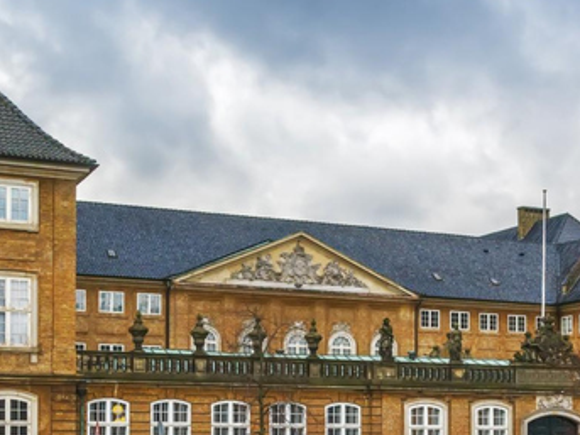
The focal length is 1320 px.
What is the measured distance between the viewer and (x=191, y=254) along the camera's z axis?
6748 centimetres

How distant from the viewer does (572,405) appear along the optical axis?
1978 inches

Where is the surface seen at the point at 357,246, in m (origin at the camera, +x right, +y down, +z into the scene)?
(3.82, 1.62, 74.37)

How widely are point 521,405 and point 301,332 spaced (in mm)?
19411

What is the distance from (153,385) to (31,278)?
5271mm

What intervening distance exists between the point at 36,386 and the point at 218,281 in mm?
23035

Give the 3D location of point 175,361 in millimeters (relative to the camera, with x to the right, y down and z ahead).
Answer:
(-3841, 4834, 44799)

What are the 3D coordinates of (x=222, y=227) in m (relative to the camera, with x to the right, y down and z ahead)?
(-3.57, 0.54, 70.70)

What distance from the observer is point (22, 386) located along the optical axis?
42.8 metres

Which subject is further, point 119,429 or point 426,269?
point 426,269

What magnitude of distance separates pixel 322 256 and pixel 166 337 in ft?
29.5

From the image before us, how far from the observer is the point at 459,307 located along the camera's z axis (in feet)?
239

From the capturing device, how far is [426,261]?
75.1m

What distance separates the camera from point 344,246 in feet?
241

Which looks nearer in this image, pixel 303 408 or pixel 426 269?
pixel 303 408

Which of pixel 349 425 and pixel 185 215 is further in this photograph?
pixel 185 215

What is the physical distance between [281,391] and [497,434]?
9231 mm

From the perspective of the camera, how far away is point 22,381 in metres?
42.7

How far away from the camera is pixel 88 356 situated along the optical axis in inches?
1731

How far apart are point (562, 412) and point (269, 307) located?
20.2 m

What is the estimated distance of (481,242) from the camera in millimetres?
78420
